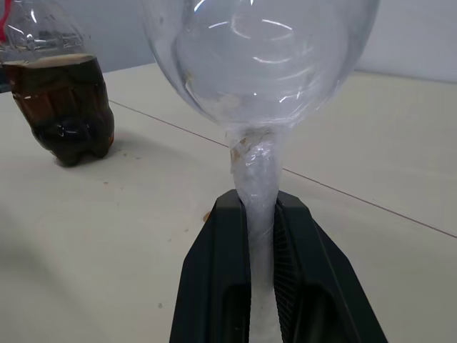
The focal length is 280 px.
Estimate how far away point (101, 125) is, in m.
0.254
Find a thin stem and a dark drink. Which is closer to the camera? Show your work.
Thin stem: at (259, 187), depth ~ 8.1 cm
Dark drink: at (63, 103), depth ~ 22.5 cm
Comparison: 8.1 < 22.5
Answer: thin stem
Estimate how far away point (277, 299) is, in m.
0.072
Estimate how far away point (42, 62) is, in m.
0.206
